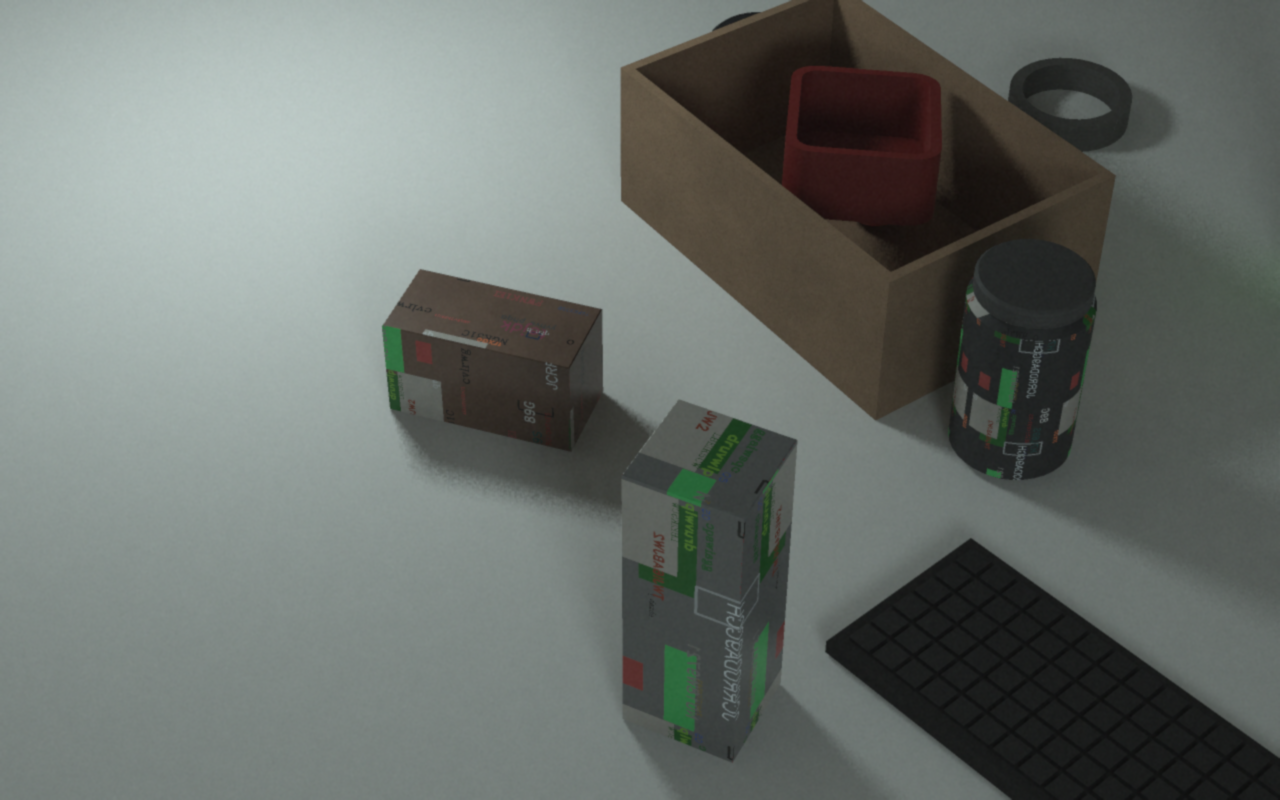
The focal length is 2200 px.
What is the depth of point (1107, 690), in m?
1.288
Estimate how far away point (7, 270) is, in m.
1.602
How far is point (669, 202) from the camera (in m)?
1.604
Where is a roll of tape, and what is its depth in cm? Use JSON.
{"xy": [1078, 81], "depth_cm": 176.9}
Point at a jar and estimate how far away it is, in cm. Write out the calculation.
Location: (1022, 359)
Edges: (1006, 478), (1040, 240)
Size in the image = √((1040 − 1006)² + (478 − 240)²) = 240 px
True size ≈ 15.7 cm
Distance from the camera = focal length × true size / size in the image = 2200 × 15.7 / 240 = 143.9 cm
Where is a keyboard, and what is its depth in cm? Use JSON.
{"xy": [1043, 693], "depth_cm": 128.6}
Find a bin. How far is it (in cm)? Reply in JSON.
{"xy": [869, 125], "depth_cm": 160.8}
